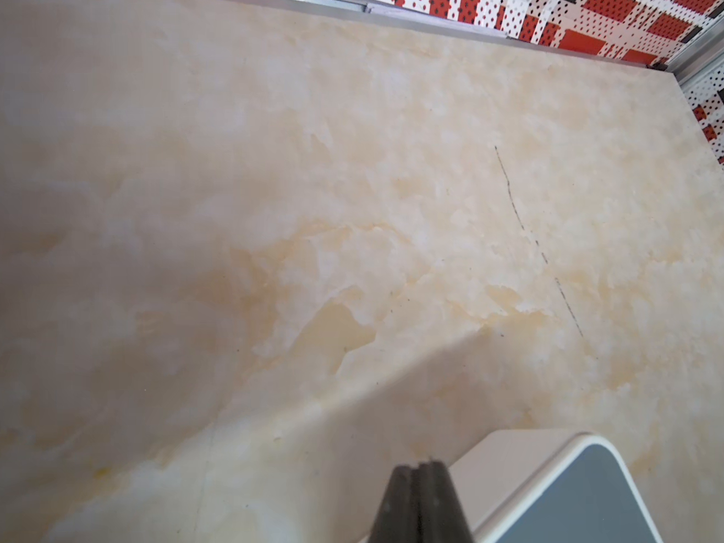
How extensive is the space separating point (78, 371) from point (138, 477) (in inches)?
1.72

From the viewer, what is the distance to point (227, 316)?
17.9 centimetres

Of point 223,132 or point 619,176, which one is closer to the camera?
point 223,132

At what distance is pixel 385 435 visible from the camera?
181mm

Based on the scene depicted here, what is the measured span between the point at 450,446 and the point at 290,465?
80 millimetres

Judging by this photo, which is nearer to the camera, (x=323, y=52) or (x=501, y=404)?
(x=501, y=404)

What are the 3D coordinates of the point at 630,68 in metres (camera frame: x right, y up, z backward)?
(0.313, 0.222, -0.394)

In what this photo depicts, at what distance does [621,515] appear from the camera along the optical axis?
0.449 ft

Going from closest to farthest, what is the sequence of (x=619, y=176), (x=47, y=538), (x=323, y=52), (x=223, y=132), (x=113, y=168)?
(x=47, y=538) < (x=113, y=168) < (x=223, y=132) < (x=323, y=52) < (x=619, y=176)

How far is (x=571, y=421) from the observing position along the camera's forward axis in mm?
216

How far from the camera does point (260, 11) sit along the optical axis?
0.801ft

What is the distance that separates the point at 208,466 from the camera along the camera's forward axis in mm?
158

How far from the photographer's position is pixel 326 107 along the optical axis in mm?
236

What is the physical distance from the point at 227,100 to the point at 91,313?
120mm

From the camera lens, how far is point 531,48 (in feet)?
1.163

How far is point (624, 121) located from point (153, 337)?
43.8 cm

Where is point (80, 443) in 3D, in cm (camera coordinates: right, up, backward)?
(-10.0, -5.9, -15.0)

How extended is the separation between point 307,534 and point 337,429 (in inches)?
1.57

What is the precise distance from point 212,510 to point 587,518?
0.147m

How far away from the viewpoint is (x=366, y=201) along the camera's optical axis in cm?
22.2

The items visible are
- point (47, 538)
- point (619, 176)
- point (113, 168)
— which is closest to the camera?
point (47, 538)

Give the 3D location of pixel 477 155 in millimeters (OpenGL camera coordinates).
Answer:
(87, 80, -266)
